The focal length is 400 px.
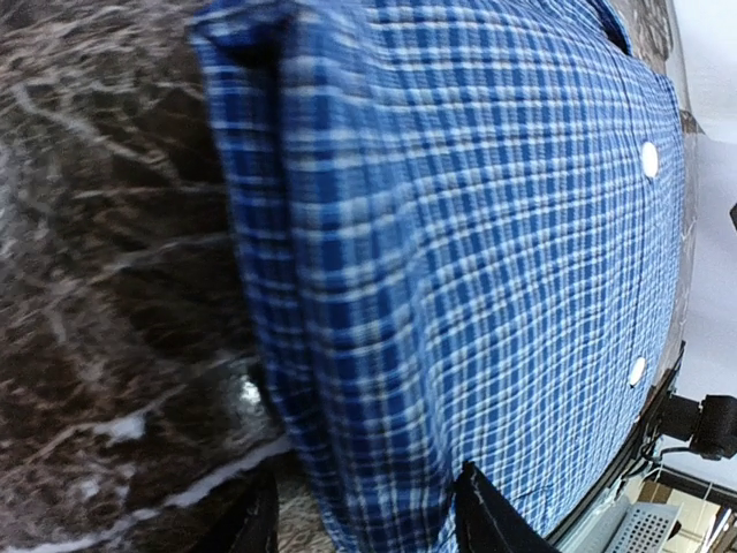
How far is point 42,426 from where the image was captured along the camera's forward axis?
0.195 ft

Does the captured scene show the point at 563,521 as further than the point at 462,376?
Yes

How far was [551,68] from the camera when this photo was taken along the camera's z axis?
0.08 meters

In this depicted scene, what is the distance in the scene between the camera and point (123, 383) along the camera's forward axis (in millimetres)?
70

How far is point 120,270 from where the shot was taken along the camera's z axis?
0.07 metres

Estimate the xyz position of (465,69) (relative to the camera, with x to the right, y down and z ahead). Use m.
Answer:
(0.023, -0.044, 0.074)

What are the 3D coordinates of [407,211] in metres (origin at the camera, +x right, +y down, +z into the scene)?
(0.009, -0.012, 0.070)

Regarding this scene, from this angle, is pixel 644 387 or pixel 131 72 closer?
pixel 131 72

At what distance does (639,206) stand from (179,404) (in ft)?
0.50

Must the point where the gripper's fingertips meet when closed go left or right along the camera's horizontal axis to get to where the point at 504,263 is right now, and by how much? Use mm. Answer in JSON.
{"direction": "right", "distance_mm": 32}

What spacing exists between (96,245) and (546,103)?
0.345 ft

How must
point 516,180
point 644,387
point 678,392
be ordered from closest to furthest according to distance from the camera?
point 516,180 → point 644,387 → point 678,392

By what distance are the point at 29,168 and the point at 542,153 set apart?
11.2 centimetres

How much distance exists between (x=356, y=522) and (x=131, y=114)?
9.8 centimetres

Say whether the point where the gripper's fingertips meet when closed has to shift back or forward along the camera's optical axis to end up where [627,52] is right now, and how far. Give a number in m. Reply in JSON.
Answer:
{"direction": "forward", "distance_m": 0.066}

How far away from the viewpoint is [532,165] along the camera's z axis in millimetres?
87

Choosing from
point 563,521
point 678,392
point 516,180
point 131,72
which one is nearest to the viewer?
point 131,72

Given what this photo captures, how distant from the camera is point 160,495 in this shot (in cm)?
7.7

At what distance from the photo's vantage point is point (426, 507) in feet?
0.26

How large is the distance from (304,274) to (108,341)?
4.3 centimetres

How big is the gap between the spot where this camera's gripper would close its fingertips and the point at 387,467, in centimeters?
2.5

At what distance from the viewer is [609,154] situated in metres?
0.10

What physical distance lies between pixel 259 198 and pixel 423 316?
3.7 cm

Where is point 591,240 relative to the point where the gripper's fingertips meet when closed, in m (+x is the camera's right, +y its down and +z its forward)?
(0.065, -0.065, 0.009)

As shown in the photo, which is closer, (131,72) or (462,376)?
(131,72)

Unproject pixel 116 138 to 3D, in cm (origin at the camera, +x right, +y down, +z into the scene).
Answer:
(-4.6, -2.6, 6.2)

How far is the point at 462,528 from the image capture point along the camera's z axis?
69mm
